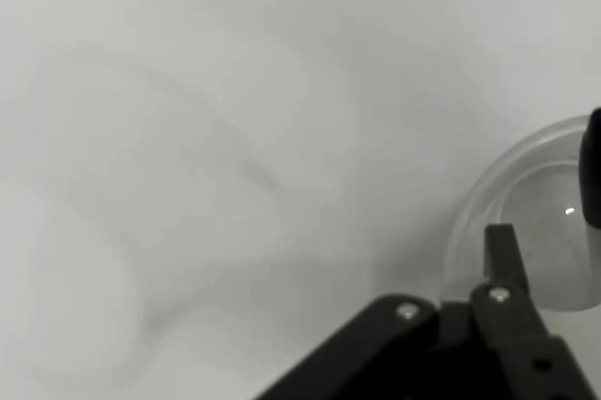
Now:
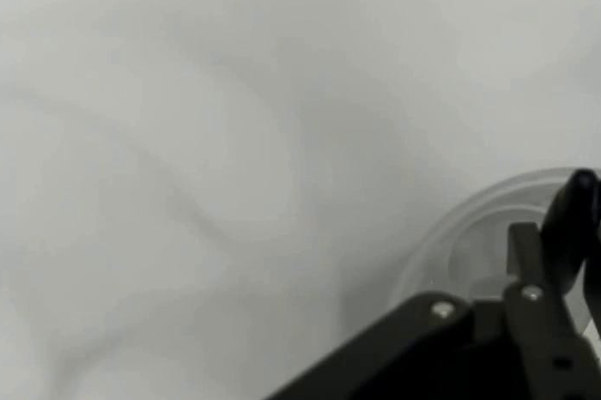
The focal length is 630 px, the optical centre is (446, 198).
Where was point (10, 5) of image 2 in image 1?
out of view
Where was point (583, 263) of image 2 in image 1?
moved
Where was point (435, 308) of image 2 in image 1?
on the gripper
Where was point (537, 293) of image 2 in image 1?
on the gripper
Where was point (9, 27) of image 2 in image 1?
out of view
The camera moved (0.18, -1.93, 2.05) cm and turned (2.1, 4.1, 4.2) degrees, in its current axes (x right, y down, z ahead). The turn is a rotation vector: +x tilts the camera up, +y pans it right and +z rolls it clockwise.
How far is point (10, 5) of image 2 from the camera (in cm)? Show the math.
Same point in image 1: out of view, so can't triangulate
Depth by eye ≈ 24.8 cm
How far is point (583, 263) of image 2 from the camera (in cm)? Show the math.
Same point in image 1: it moved, so can't triangulate
Depth by eye ≈ 16.4 cm
